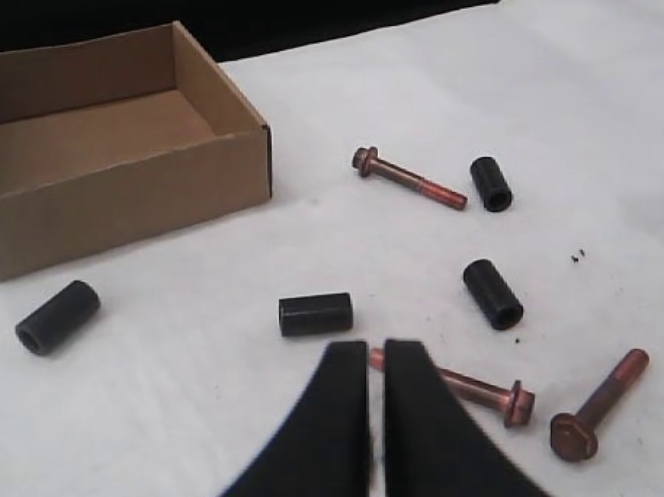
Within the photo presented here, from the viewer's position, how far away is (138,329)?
341 mm

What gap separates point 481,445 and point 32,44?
0.521 metres

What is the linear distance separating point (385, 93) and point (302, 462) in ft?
1.480

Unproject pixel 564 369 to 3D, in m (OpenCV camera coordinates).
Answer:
(0.106, 0.055, 0.327)

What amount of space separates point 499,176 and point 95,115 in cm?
26.2

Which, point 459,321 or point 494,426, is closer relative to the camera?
point 494,426

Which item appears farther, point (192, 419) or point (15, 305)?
point (15, 305)

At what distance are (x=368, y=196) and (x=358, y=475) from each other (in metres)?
0.336

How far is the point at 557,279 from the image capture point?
37.0 centimetres

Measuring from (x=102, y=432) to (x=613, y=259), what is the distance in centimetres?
26.6

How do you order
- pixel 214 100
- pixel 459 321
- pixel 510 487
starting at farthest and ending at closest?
1. pixel 214 100
2. pixel 459 321
3. pixel 510 487

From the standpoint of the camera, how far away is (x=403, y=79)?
0.526 m

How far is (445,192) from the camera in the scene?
40.9 cm

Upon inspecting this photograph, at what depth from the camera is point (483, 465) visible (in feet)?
0.262

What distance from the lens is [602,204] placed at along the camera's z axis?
418 mm

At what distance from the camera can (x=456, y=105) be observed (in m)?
0.499

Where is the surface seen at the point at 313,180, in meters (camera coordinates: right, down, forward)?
(-0.011, -0.041, 0.429)

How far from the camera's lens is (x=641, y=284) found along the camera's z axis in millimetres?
369

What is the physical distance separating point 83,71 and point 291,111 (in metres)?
0.135

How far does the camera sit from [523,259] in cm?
38.2

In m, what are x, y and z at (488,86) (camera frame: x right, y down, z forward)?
(0.117, -0.120, 0.522)

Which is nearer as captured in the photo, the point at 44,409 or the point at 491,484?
the point at 491,484

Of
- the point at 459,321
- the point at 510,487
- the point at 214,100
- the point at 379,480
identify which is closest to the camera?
the point at 510,487
